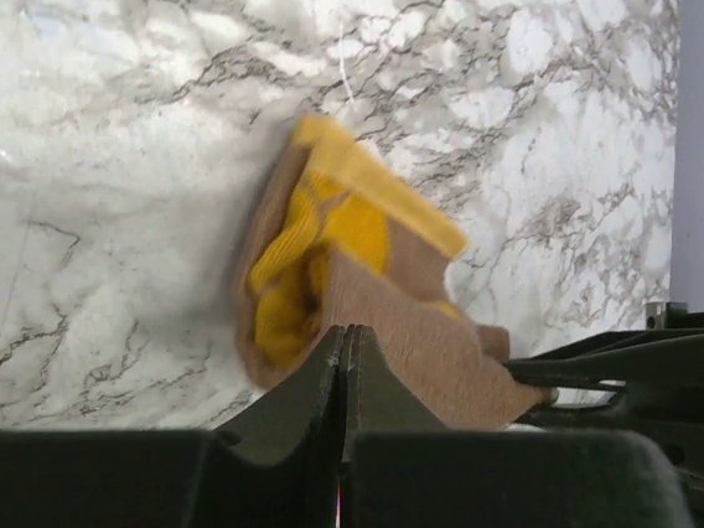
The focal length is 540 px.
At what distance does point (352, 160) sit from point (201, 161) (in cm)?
6.3

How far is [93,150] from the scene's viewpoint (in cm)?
17.9

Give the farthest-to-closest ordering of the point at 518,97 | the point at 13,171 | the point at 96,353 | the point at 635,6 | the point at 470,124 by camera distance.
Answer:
the point at 635,6
the point at 518,97
the point at 470,124
the point at 96,353
the point at 13,171

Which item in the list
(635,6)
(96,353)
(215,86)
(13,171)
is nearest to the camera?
(13,171)

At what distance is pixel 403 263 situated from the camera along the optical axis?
250mm

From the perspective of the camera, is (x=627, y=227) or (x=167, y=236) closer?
(x=167, y=236)

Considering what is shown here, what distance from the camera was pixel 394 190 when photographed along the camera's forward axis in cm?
24.6

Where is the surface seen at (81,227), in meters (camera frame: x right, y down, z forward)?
(-0.088, -0.012, 0.178)

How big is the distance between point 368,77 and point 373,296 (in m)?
0.130

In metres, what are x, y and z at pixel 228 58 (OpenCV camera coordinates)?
(-0.048, -0.080, 0.211)

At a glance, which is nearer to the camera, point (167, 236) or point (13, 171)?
point (13, 171)

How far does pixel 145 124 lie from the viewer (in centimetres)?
19.0

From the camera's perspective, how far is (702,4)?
0.632 m

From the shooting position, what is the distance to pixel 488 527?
0.097ft

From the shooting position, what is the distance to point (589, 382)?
0.686 ft

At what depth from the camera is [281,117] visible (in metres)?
0.231

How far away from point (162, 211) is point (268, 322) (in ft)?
0.184

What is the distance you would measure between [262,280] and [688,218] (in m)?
0.692

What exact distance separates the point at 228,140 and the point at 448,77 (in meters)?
0.154

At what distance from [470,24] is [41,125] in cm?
24.9

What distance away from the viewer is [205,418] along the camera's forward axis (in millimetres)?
218

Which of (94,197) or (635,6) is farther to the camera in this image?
(635,6)

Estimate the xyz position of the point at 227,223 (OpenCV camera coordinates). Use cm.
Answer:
(-5.0, -1.6, 21.7)
